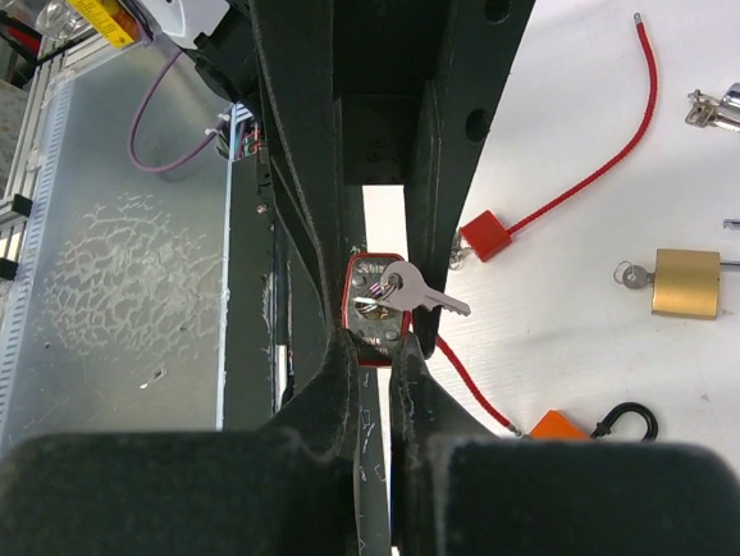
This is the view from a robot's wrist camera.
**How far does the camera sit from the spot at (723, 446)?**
The range from the camera to the spot at (723, 446) is 31.4 cm.

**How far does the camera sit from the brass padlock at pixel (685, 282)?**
The range from the camera to the brass padlock at pixel (685, 282) is 34.0 cm.

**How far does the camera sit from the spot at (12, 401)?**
The range from the camera to the spot at (12, 401) is 63.4 cm.

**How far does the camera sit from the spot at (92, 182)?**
The range from the camera to the spot at (92, 182) is 72.2 cm.

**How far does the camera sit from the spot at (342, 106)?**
The range from the camera to the spot at (342, 106) is 17.3 cm.

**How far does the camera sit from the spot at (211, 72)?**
The range from the camera to the spot at (211, 72) is 48.1 cm.

